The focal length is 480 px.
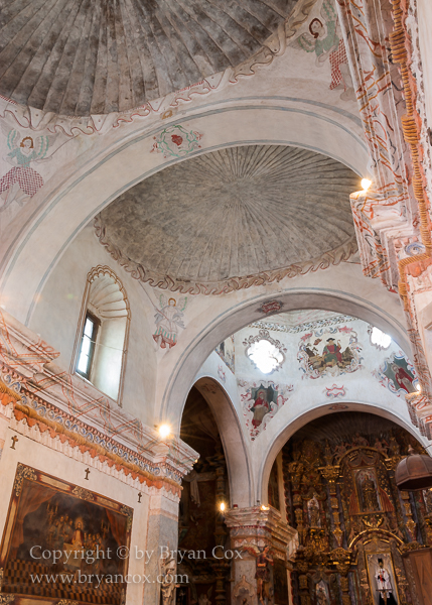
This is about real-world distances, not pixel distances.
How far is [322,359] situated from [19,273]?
1145 cm

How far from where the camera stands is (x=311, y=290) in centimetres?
1093

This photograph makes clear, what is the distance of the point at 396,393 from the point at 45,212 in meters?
12.1

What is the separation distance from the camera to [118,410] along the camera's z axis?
8.57 metres

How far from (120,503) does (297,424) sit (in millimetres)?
9084

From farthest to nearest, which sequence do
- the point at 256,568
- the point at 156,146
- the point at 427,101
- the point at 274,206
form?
the point at 256,568 → the point at 274,206 → the point at 156,146 → the point at 427,101

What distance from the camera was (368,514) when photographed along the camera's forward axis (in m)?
17.5

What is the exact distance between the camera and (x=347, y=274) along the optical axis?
418 inches

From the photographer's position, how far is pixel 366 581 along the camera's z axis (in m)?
16.4

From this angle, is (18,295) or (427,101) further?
(18,295)

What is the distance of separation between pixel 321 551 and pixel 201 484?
497 centimetres

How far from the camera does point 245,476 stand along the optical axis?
49.5 ft

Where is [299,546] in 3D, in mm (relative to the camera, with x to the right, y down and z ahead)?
(2990, 8701, 17328)

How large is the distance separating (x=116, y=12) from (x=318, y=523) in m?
17.4

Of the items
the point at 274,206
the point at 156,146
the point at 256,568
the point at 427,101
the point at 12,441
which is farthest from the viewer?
the point at 256,568

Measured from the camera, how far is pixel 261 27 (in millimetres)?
5996

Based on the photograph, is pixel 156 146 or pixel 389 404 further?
pixel 389 404

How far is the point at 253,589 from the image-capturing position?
13445 mm

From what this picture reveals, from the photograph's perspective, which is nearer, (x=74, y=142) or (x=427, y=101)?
(x=427, y=101)

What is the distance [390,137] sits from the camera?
12.9 ft

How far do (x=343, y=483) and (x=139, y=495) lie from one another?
11818mm

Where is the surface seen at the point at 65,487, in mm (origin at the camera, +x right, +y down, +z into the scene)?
(-2195, 2703, 7086)

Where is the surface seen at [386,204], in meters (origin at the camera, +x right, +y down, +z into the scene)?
(1.47, -0.85, 4.20)
